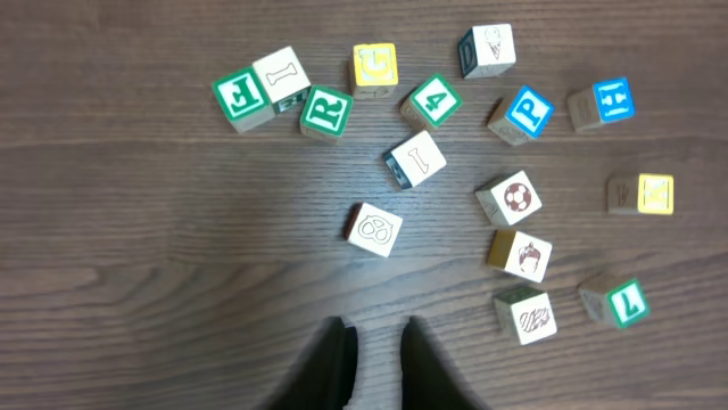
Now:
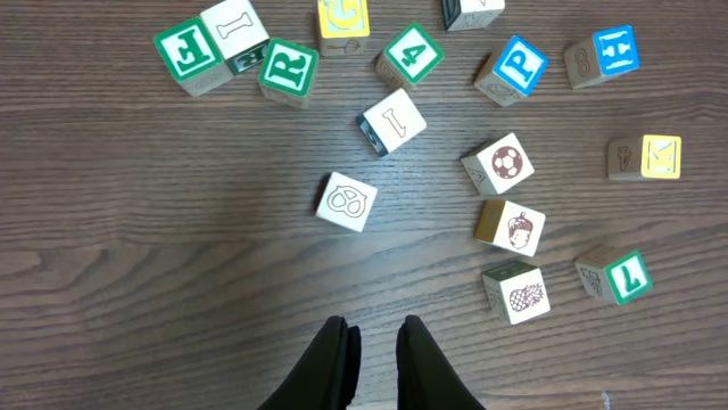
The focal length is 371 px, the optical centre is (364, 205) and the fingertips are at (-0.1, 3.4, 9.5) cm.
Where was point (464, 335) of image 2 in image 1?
[477, 354]
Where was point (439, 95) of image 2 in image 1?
[456, 134]
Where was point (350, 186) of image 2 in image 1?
[379, 216]
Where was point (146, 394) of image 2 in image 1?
[182, 403]
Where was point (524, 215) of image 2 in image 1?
[533, 245]
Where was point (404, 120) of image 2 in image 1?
[427, 158]
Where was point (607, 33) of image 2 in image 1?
[606, 84]
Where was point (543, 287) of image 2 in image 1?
[549, 311]
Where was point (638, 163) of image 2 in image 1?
[635, 199]
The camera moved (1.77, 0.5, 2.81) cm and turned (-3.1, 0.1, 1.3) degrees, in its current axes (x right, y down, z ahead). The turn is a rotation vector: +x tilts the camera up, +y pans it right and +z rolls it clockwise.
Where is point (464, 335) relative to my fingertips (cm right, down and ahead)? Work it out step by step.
Same point in image 1: (477, 354)
Lens distortion: small
With the camera's turn undone = (477, 354) rotated by (3.1, -0.1, -1.3) degrees = (477, 329)
Parallax in x = 477 - 464 = 13 px
Pixels from centre = 477 - 364 = 113 px
Depth = (focal length · move right - pixels from centre · move ahead) / parallax = (371 · 1.77 - 113 · 2.81) / 13 = (656.67 - 317.53) / 13 = 339.14 / 13 = 26.1 cm
Right of the camera = (x - centre x) · depth / focal length = (464 - 364) · 26.1 / 371 = 7.0 cm
Down from the camera = (y - centre y) · depth / focal length = (335 - 205) · 26.1 / 371 = 9.1 cm
From the fingertips = (right, down, depth) - fingertips = (7.0, 9.1, 26.1) - (-0.1, 3.4, 9.5) = (7.1, 5.7, 16.6) cm
Between the fingers? no
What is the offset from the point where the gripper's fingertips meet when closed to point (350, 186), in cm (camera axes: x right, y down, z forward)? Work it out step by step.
Same point in image 1: (379, 216)
Lens distortion: small
With the camera's turn undone = (379, 216) rotated by (3.1, -0.1, -1.3) degrees = (378, 196)
Parallax in x = 378 - 350 = 28 px
Pixels from centre = 378 - 364 = 14 px
Depth = (focal length · move right - pixels from centre · move ahead) / parallax = (371 · 1.77 - 14 · 2.81) / 28 = (656.67 - 39.34) / 28 = 617.33 / 28 = 22.0 cm
Right of the camera = (x - centre x) · depth / focal length = (350 - 364) · 22.0 / 371 = -0.8 cm
Down from the camera = (y - centre y) · depth / focal length = (186 - 205) · 22.0 / 371 = -1.1 cm
From the fingertips = (right, down, depth) - fingertips = (-0.8, -1.1, 22.0) - (-0.1, 3.4, 9.5) = (-0.7, -4.5, 12.5) cm
Between the fingers? no
